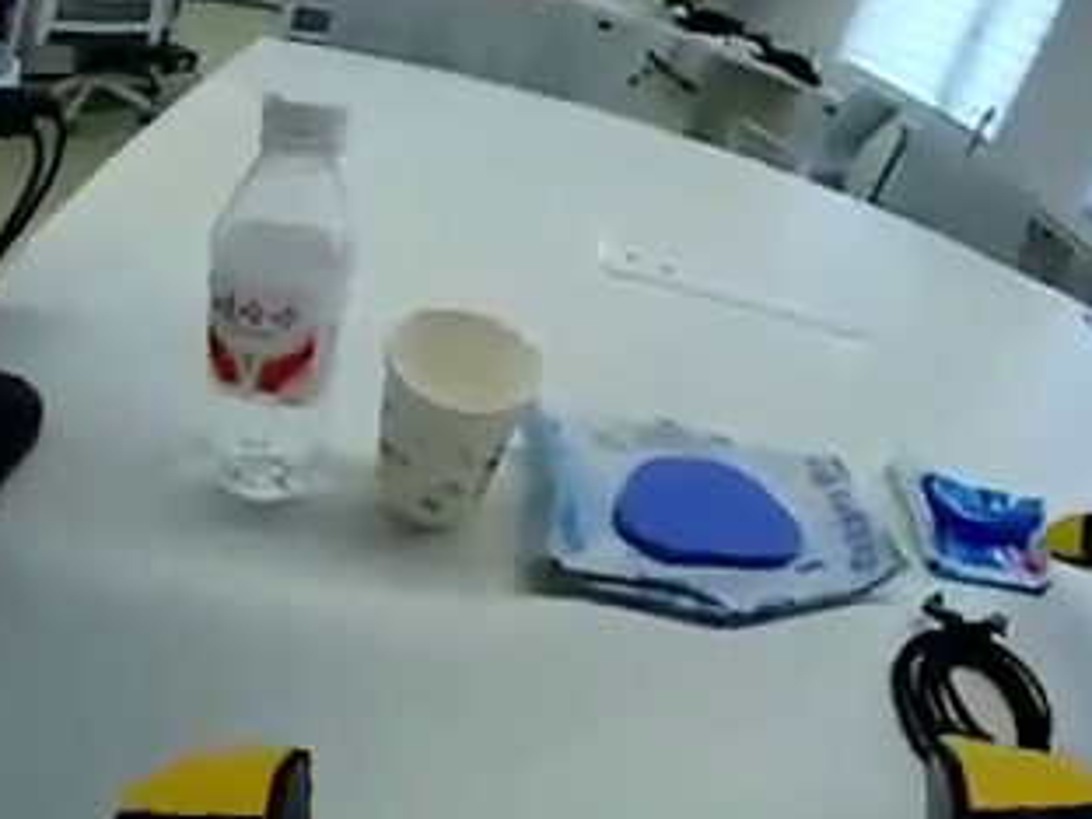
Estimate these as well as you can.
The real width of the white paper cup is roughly 5.3 cm.
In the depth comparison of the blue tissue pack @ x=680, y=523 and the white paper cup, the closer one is the white paper cup.
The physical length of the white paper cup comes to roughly 9.3 cm.
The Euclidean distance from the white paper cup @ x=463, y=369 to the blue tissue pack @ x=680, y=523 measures 14.1 cm.
